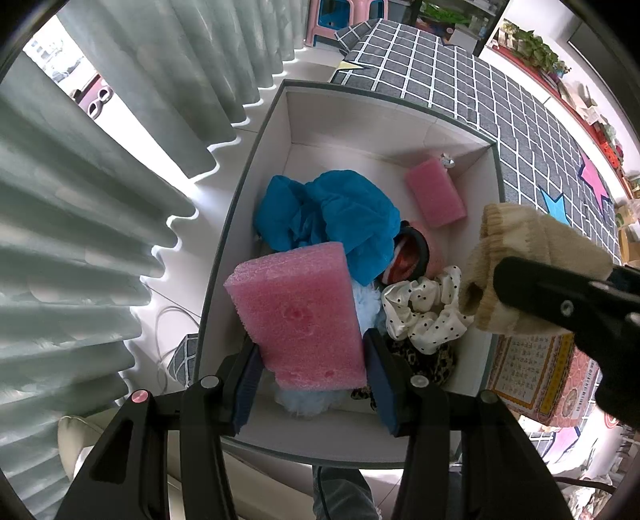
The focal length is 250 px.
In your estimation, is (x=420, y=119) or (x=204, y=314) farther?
(x=420, y=119)

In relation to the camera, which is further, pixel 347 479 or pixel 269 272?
pixel 347 479

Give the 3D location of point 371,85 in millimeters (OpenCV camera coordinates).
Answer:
(80, -264, 266)

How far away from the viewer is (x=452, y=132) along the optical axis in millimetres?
171

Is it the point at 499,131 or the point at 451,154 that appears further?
the point at 499,131

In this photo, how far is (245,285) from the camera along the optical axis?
0.09m

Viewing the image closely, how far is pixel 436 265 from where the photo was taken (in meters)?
0.20

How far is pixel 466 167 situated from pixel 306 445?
29.3cm

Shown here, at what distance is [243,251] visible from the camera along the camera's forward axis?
17.4 centimetres

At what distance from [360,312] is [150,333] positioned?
88.6cm

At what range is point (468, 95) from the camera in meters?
0.27

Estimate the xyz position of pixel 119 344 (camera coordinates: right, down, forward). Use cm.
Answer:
(-73.9, 27.3, 69.0)

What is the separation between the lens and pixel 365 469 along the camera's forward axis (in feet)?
0.41

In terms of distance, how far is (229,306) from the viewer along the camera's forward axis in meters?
0.17

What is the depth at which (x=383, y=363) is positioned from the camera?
86 mm

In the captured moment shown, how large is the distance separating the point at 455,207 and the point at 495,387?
173mm

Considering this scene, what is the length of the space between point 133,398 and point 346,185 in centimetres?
17.5

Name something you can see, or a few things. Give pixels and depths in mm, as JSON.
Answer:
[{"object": "polka-dot scrunchie", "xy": [419, 308], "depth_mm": 194}, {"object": "smaller pink foam block", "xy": [435, 192], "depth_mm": 215}, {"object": "white box", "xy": [399, 120], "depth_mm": 181}]
